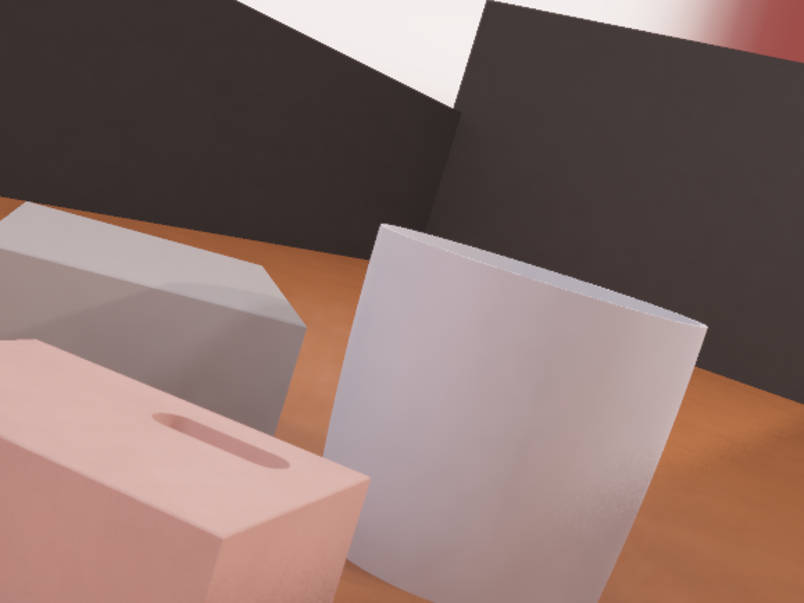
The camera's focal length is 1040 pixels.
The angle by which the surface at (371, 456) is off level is 85°.
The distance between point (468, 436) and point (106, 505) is 13 cm.
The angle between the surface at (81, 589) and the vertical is 0°.
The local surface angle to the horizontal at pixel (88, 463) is 0°.
